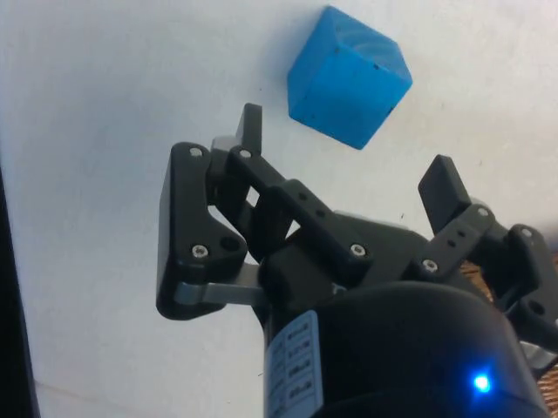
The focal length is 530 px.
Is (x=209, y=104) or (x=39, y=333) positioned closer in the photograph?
(x=209, y=104)

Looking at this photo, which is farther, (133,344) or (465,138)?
(133,344)

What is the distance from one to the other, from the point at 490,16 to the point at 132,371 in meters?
0.451

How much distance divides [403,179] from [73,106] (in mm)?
228

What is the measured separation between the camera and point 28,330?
497mm

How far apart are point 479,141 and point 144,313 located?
31.6 cm

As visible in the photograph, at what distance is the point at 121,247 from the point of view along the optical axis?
1.397 feet

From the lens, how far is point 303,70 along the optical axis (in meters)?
0.296

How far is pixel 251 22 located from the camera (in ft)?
1.000

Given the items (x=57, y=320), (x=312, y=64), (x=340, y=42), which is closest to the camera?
(x=340, y=42)

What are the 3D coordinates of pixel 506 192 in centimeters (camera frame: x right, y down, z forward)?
(16.4, -1.9, 39.0)

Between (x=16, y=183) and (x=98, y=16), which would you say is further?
(x=16, y=183)

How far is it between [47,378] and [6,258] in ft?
0.585

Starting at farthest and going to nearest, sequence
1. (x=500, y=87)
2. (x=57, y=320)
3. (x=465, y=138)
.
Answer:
1. (x=57, y=320)
2. (x=465, y=138)
3. (x=500, y=87)

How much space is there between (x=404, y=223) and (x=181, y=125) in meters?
0.184

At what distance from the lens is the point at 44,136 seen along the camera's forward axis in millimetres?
355

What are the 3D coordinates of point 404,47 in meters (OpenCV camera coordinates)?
(0.073, -0.101, 0.315)

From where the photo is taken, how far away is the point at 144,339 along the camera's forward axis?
19.99 inches

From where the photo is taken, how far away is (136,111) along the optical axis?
34.3cm

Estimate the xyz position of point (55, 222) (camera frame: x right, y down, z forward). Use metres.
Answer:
(-0.172, 0.003, 0.407)

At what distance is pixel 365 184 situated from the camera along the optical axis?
38.4cm

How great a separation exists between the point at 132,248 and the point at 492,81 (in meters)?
0.289

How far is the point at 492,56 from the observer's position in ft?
1.047
